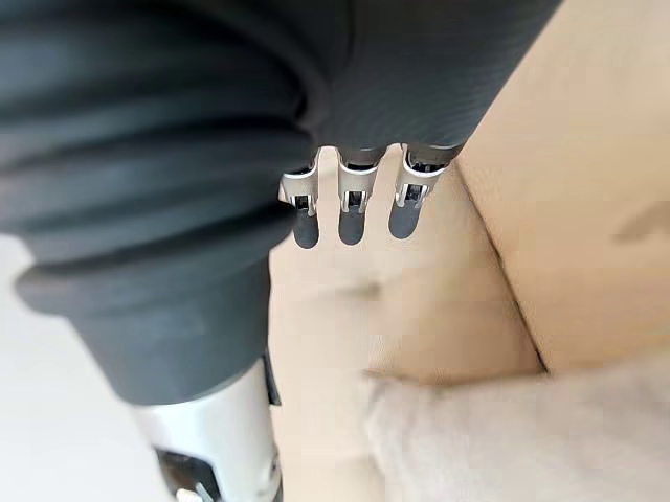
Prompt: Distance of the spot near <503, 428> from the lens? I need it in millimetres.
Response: 295 mm

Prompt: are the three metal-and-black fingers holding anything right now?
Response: No, nothing is held in the three visible fingers.

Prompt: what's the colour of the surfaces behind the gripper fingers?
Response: tan or light brown

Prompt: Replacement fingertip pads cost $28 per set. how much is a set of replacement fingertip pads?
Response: $28 per set

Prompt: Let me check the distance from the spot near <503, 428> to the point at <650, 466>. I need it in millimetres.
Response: 119 mm

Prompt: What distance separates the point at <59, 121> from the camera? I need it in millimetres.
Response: 38 mm

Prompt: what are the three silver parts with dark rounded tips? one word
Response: fingers

